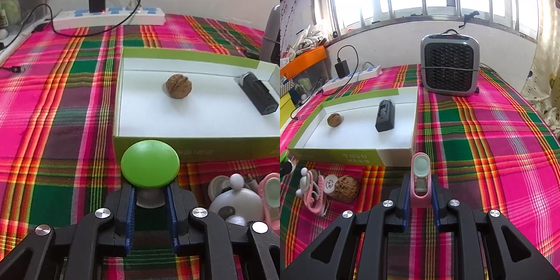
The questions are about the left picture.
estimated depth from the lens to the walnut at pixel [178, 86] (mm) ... 209
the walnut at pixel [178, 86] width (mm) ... 30
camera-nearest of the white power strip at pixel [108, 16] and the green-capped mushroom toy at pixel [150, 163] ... green-capped mushroom toy
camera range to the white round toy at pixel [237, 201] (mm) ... 119
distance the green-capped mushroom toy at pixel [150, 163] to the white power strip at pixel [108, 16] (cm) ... 38
